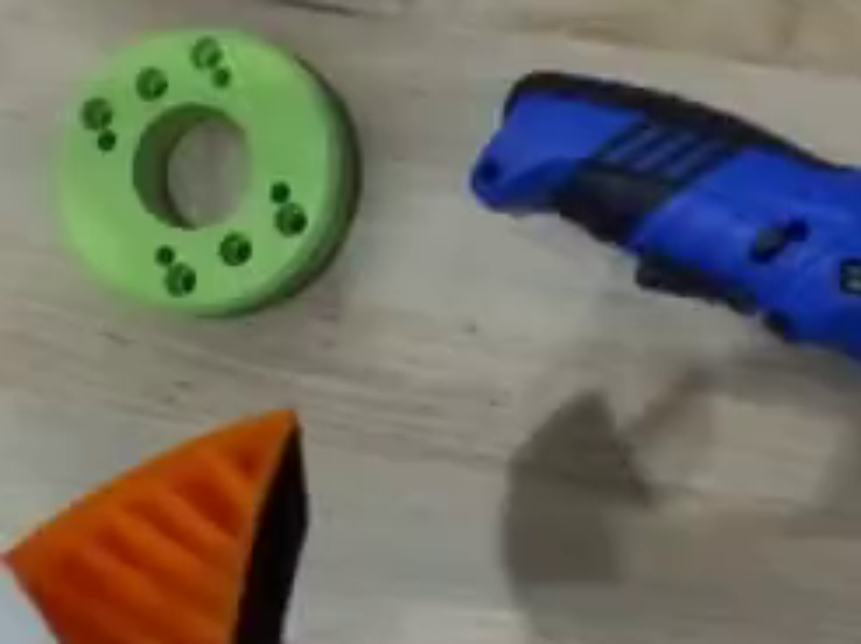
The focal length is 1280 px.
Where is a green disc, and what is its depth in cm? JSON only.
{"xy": [218, 271], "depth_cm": 38.3}
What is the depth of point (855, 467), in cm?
38.4
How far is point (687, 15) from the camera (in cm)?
39.4
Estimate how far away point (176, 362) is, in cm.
40.5
